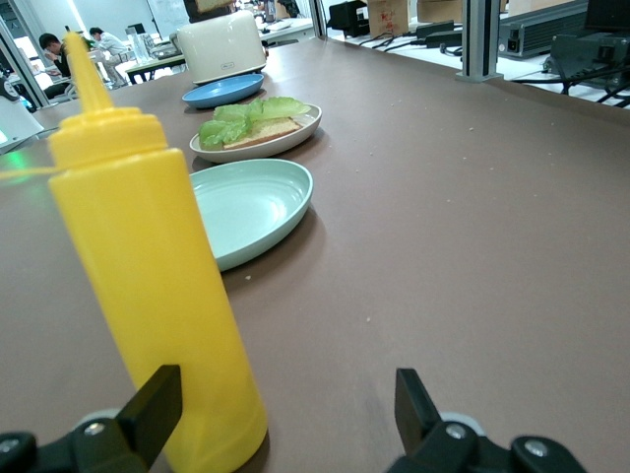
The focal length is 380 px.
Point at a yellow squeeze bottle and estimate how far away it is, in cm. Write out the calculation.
Pixel: (123, 194)
Endpoints: (89, 277), (204, 230)
Size in pixels = sqrt((204 - 89)**2 + (277 - 230)**2) = 124 px
Actual size ~ 4.4 cm
Distance = focal length * actual size / size in pixels = 380 * 4.4 / 124 = 13.5 cm
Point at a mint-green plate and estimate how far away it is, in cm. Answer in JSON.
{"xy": [252, 201], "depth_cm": 39.8}
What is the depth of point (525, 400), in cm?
17.5
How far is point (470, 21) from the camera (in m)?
0.584
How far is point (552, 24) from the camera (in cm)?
67.4
